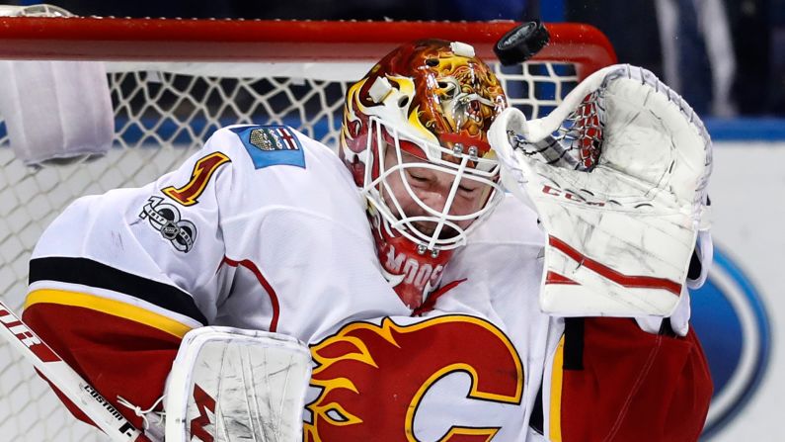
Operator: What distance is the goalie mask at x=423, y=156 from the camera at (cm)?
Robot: About 231.2 cm
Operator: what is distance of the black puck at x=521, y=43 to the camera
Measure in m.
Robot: About 2.280 m
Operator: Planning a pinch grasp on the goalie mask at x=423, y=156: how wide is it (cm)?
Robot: About 21.3 cm
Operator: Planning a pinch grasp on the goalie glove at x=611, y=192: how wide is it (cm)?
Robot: About 24.2 cm
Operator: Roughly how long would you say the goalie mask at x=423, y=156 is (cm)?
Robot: About 36.4 cm
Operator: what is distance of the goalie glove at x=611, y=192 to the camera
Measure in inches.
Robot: About 87.3 in
